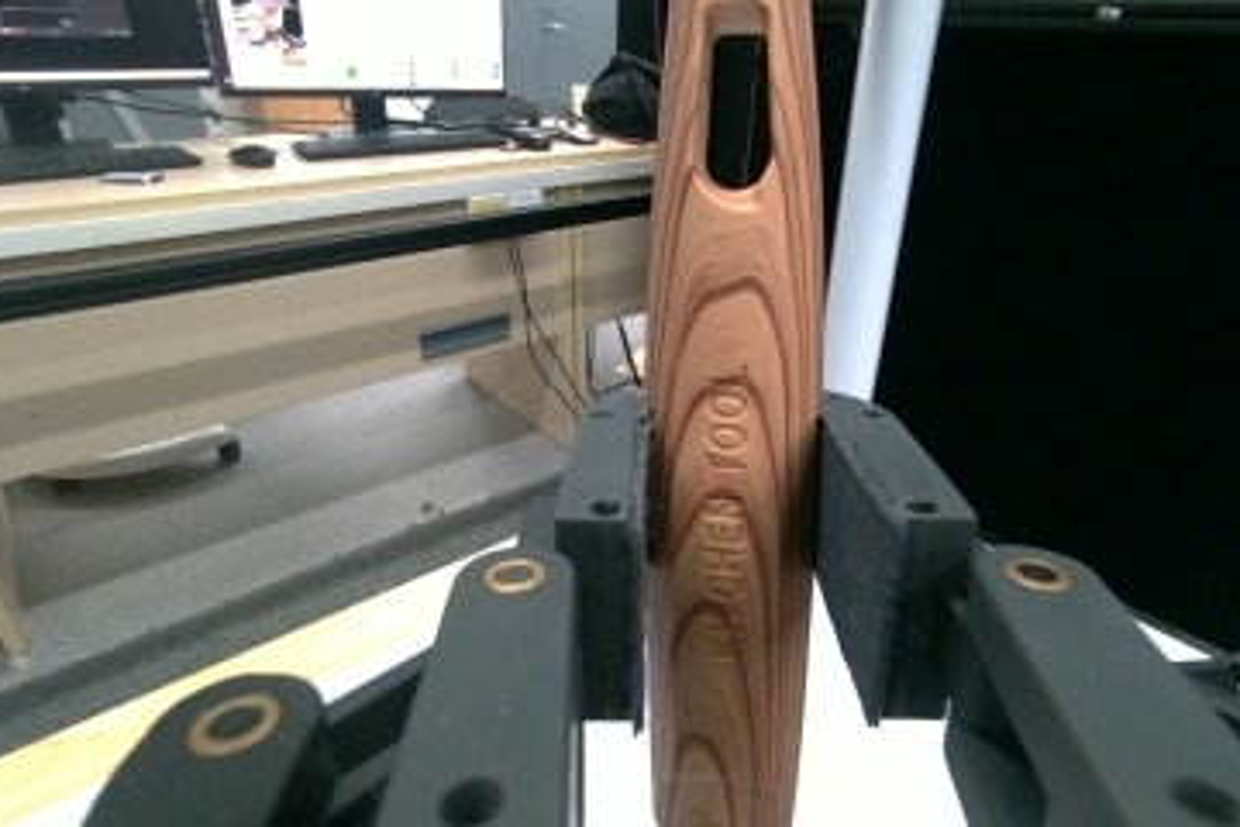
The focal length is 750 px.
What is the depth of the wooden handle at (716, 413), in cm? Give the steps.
Actual span ≈ 2.0 cm
Opposite edges: (656, 413), (814, 413)
Apparent span = 814 - 656 = 158 px
Distance from the camera = focal length × actual span / apparent span = 750 × 2.0 / 158 = 9.5 cm
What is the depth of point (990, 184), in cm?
121.4
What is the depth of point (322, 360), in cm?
143.3
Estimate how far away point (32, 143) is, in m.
1.41
